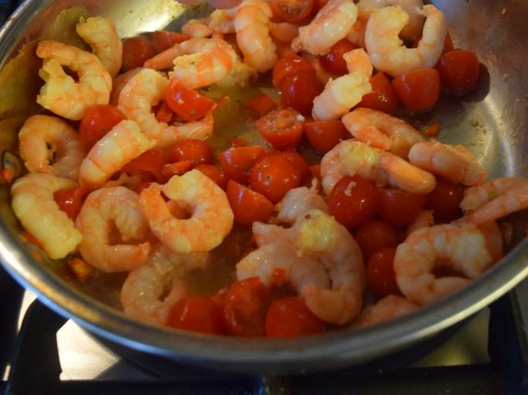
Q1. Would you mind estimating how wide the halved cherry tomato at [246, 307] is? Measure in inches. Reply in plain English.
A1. 0.9 inches

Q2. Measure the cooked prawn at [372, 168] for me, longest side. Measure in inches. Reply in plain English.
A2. 2.0 inches or so.

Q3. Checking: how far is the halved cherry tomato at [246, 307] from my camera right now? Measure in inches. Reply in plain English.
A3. That's 16.9 inches.

